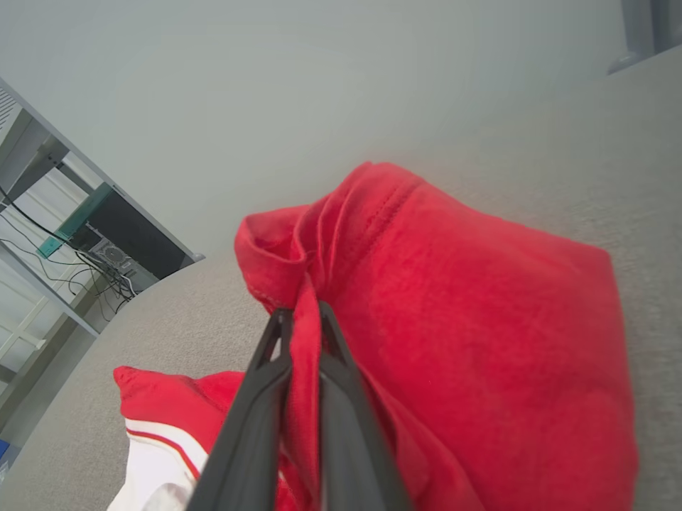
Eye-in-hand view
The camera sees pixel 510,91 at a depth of 0.573 m.
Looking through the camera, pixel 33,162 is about 0.941 m away.
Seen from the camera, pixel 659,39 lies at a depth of 0.507 m.
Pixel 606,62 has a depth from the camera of 0.529 m.
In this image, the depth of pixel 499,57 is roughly 0.547 m.
